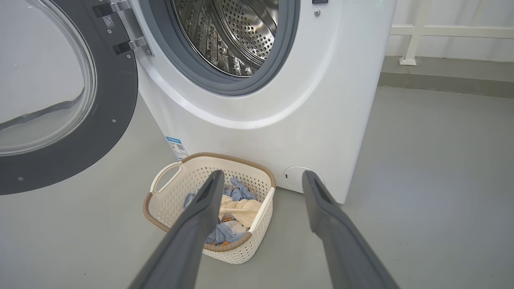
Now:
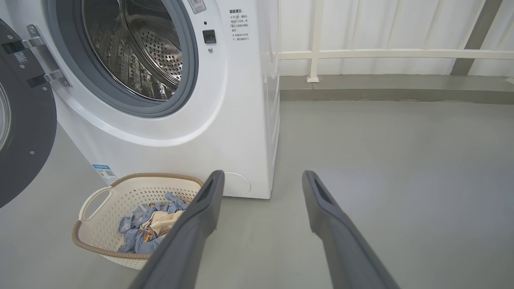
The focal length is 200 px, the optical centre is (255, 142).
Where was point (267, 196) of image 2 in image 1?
[342, 200]
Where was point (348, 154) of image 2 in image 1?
[453, 163]
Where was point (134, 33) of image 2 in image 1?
[215, 0]
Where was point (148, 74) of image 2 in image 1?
[225, 46]
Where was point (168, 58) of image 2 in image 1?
[247, 29]
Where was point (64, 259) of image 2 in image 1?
[135, 222]
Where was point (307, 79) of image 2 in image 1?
[401, 61]
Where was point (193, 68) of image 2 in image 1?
[289, 36]
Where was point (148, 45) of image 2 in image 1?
[228, 15]
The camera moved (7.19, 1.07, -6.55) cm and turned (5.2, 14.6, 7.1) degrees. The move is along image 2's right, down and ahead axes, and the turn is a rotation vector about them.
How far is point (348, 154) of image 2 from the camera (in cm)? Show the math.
In image 1: (453, 163)
Lens distortion: too large to triangulate
Estimated depth ≈ 72.7 cm
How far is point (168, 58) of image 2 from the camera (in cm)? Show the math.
In image 1: (247, 29)
Lens distortion: small
Corrected for the turn = (247, 29) rotated by (-5.2, -14.6, -7.1) degrees = (183, 52)
Parallax in x = 183 − 168 = 15 px
Pixels from centre = 183 − 255 = -72 px
Depth = (focal length × move right − pixels from centre × move ahead) / parallax = (200 × 7.19 − (-72) × (-6.55)) / 15 = (1438 − 471.6) / 15 = 966.4 / 15 = 64.4 cm
